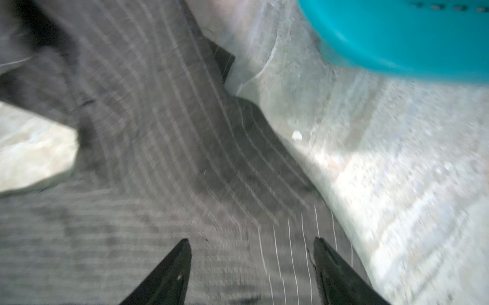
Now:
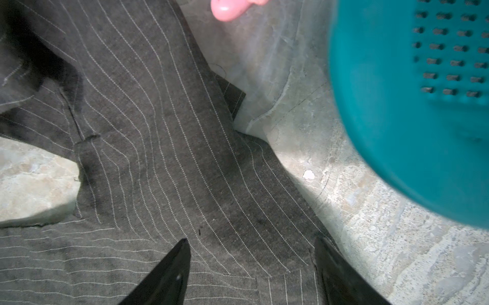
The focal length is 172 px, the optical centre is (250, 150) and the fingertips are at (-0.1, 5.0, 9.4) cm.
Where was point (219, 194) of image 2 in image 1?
[209, 149]
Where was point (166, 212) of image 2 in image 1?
[159, 170]
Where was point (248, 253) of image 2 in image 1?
[238, 206]
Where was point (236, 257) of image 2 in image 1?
[228, 208]
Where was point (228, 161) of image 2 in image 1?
[218, 114]
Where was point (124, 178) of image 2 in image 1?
[120, 141]
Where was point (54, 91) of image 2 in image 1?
[50, 59]
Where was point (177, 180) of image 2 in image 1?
[169, 135]
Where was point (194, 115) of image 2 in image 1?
[184, 69]
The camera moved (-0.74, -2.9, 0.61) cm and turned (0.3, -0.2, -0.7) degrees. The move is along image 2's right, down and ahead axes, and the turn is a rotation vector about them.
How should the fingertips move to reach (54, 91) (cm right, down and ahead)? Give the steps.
In image 1: (50, 59)
Lens distortion: small
Corrected for the turn = (50, 59) rotated by (-0.3, 0.2, 0.7) degrees = (53, 58)
Shift in y = 58 - 91 = -33 px
Pixels from centre = 58 - 150 = -92 px
Depth = (focal length × move down - pixels from centre × move ahead) / shift = (172 × (-2.9) - (-92) × 0.61) / (-33) = (-498.8 - (-56.12)) / (-33) = -442.68 / (-33) = 13.4 cm
Right of the camera ≈ -15.3 cm
Down from the camera ≈ -4.3 cm
From the fingertips = (right, down, depth) - fingertips = (-15.3, -4.3, 13.4) - (-0.1, 5.0, 9.4) = (-15.2, -9.3, 4.0) cm
Between the fingers? no
